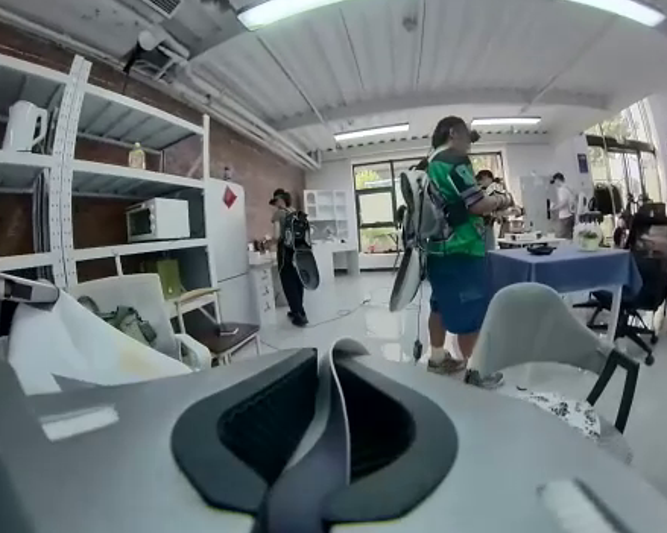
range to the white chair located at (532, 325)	0.62 metres
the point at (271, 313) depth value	2.63 metres
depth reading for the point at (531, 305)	0.62 metres
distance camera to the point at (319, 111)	3.04 metres
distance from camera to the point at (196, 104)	1.82 metres
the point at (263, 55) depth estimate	1.75 metres
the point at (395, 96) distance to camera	2.74 metres
